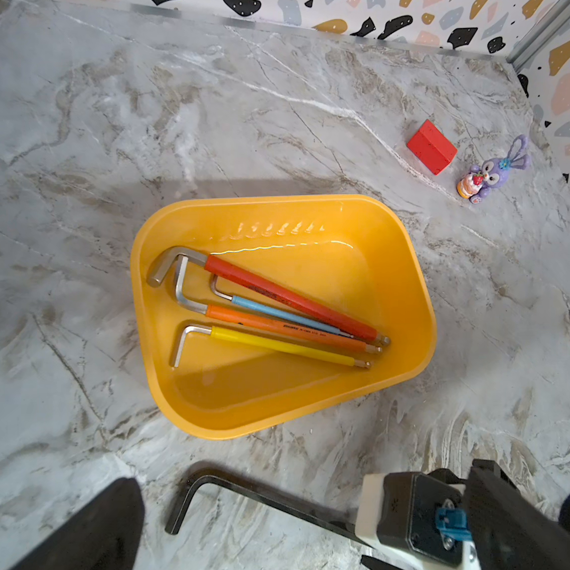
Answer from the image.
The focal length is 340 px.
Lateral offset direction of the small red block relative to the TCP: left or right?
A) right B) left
A) right
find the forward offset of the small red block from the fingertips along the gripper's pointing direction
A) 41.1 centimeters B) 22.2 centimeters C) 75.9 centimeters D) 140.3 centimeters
A) 41.1 centimeters
